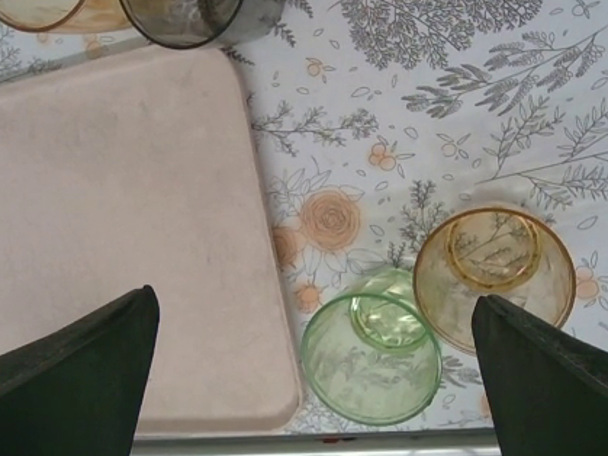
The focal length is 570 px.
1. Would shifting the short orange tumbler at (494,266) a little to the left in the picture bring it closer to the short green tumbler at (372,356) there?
Yes
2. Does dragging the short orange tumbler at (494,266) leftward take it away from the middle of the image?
No
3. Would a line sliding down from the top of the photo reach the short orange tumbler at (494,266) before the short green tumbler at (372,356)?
Yes
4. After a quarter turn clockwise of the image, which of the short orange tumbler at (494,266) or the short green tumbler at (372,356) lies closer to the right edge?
The short orange tumbler
